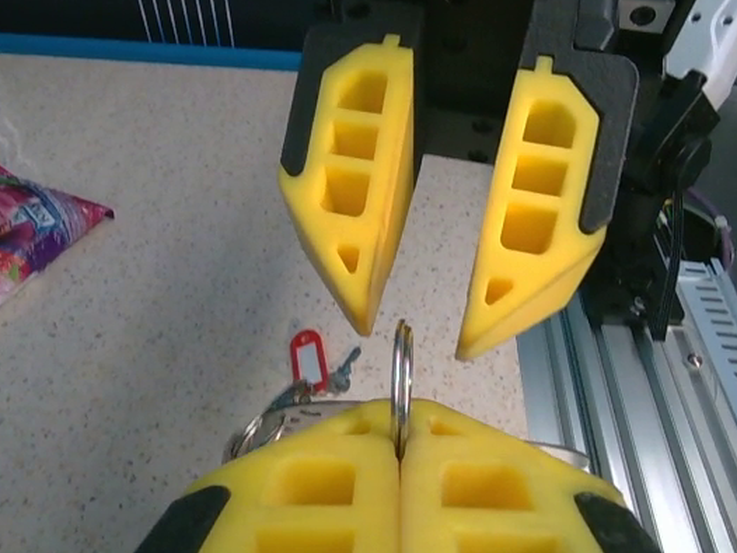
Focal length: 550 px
Query: If the gripper ignored the item closer to the image's bottom edge, which of the purple snack packet at <9, 226> or the small red key tag at <307, 353> would it pick?
Result: The purple snack packet.
Query: If I put my fingers on the left side of the purple snack packet at <9, 226>, from the camera's view, are they between the purple snack packet at <9, 226> and the small red key tag at <307, 353>?
Result: No.
Query: Suppose someone pokes the purple snack packet at <9, 226> so it slides right in the picture; does it go toward the centre or away from the centre of the frame?
Result: Toward the centre.
